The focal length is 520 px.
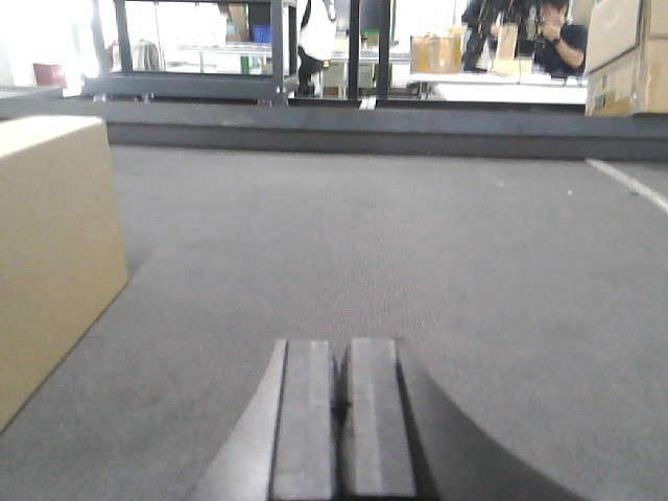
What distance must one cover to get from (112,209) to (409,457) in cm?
42.9

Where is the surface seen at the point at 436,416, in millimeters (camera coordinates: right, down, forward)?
(17, 31, 87)

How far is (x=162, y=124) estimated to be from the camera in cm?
100.8

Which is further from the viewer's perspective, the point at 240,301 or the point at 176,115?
the point at 176,115

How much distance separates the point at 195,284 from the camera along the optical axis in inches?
19.47

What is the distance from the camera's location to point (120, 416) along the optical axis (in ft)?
1.080

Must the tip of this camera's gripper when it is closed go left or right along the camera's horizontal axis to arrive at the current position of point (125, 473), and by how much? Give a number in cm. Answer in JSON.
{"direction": "left", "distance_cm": 11.5}

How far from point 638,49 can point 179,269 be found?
0.867 m

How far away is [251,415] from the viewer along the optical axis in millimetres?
89

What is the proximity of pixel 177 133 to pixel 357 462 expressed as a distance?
3.287ft

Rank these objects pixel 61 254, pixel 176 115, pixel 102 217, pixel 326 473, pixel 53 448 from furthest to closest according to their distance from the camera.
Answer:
pixel 176 115, pixel 102 217, pixel 61 254, pixel 53 448, pixel 326 473

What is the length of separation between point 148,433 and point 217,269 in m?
0.226

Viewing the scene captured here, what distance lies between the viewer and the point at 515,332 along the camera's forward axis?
1.390 feet

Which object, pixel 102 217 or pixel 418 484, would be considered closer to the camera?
pixel 418 484

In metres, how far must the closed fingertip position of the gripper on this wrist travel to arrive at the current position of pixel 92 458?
0.245

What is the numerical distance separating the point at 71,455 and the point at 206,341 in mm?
126

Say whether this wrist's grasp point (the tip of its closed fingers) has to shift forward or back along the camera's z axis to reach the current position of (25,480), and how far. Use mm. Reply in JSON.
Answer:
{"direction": "forward", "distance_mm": 163}

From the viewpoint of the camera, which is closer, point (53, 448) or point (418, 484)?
point (418, 484)

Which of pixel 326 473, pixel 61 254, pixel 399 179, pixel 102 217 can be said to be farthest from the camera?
pixel 399 179

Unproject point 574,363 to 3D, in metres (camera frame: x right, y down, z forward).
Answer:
(0.179, 0.097, 0.385)

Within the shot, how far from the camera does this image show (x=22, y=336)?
336 millimetres

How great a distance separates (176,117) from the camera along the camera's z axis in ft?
3.285

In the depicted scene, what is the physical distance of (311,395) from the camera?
0.093 meters

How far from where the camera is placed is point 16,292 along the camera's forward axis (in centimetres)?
32.8

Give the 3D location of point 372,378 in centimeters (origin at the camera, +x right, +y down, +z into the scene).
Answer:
(0.8, 2.9, 10.3)

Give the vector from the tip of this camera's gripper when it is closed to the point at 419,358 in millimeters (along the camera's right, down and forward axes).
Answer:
(65, 65, 270)

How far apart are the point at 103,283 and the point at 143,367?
10.9 centimetres
